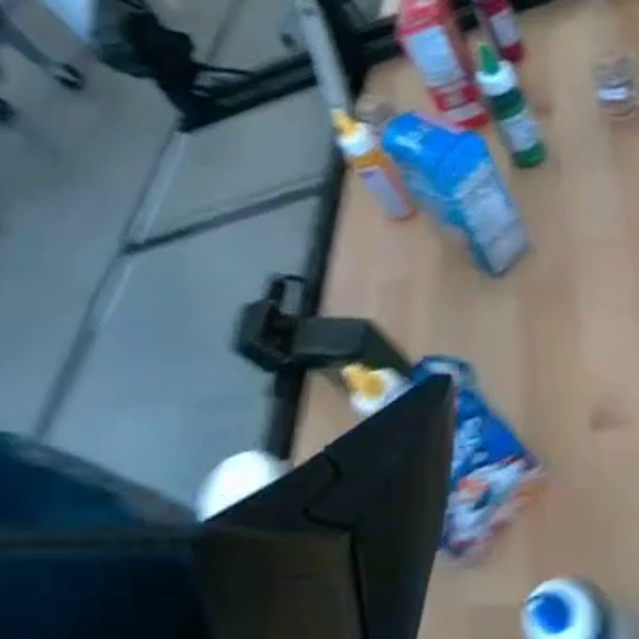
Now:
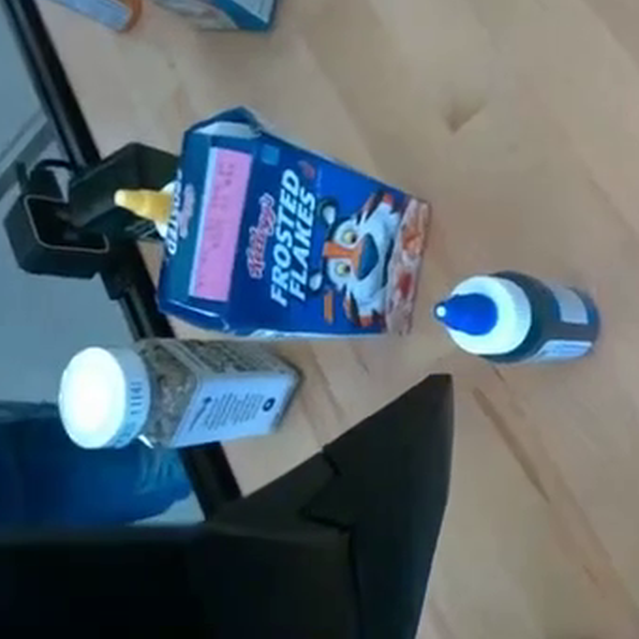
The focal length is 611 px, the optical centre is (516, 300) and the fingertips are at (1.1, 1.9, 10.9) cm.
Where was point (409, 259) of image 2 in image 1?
[511, 511]
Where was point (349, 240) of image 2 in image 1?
[478, 480]
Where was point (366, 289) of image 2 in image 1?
[469, 520]
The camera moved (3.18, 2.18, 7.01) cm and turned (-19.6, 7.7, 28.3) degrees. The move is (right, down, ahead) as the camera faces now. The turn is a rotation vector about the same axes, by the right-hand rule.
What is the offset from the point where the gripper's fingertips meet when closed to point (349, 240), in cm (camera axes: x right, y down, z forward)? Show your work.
In image 1: (478, 480)
Lens distortion: small
With the camera's turn undone = (478, 480) rotated by (19.6, -7.7, -28.3) degrees = (438, 291)
Disparity in x = 438 - 349 = 89 px
Pixels from centre = 438 - 516 = -78 px
Depth = (focal length * move right - pixels from centre * move ahead) / disparity = (611 * 3.18 - (-78) * 7.01) / 89 = (1942.98 - (-546.78)) / 89 = 2489.76 / 89 = 28.0 cm
Right of the camera = (x - centre x) * depth / focal length = (349 - 516) * 28.0 / 611 = -7.7 cm
Down from the camera = (y - centre y) * depth / focal length = (240 - 300) * 28.0 / 611 = -2.7 cm
Offset = (right, down, depth) - fingertips = (-7.7, -2.7, 28.0) - (1.1, 1.9, 10.9) = (-8.8, -4.6, 17.1) cm
Would closing now pinch that exact spot? no
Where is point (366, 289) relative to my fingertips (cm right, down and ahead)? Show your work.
In image 1: (469, 520)
Lens distortion: small
With the camera's turn undone = (469, 520) rotated by (19.6, -7.7, -28.3) degrees = (449, 326)
Disparity in x = 449 - 366 = 83 px
Pixels from centre = 449 - 516 = -67 px
Depth = (focal length * move right - pixels from centre * move ahead) / disparity = (611 * 3.18 - (-67) * 7.01) / 83 = (1942.98 - (-469.67)) / 83 = 2412.65 / 83 = 29.1 cm
Right of the camera = (x - centre x) * depth / focal length = (366 - 516) * 29.1 / 611 = -7.1 cm
Down from the camera = (y - centre y) * depth / focal length = (289 - 300) * 29.1 / 611 = -0.5 cm
Offset = (right, down, depth) - fingertips = (-7.1, -0.5, 29.1) - (1.1, 1.9, 10.9) = (-8.2, -2.4, 18.2) cm
Would closing now pinch that exact spot? no
